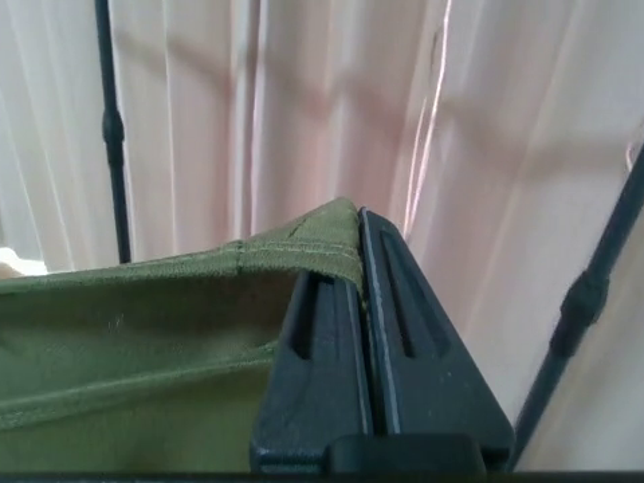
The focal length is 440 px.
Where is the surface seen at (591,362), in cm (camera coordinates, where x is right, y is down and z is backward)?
(48.2, 21.8, -77.4)

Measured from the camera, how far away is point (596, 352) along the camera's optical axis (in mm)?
760

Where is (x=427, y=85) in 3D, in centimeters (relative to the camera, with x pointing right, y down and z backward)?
(15.9, -23.6, -65.6)

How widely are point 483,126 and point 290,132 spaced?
325 mm

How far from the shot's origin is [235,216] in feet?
3.02

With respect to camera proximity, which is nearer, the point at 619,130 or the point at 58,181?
the point at 619,130

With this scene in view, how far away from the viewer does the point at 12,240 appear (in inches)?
50.24

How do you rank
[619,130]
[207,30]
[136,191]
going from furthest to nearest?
[136,191], [207,30], [619,130]

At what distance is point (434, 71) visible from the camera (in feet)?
2.11

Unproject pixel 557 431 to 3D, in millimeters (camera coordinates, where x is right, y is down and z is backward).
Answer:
(475, 383, -870)

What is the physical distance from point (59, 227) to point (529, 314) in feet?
3.76

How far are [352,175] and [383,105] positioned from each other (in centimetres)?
13.4

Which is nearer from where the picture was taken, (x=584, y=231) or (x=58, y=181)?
(x=584, y=231)

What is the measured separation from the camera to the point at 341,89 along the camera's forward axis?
711 millimetres

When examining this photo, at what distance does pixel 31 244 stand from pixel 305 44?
3.387ft

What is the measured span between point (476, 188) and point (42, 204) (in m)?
1.09

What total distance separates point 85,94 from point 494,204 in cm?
82.4

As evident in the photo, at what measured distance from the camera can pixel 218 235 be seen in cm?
96.6

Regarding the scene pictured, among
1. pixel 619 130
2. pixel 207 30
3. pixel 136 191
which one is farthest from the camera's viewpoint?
pixel 136 191

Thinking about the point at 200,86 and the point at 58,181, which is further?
the point at 58,181

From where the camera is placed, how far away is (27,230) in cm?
121.9

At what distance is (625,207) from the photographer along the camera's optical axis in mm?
370

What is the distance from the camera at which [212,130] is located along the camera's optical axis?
83.5 centimetres
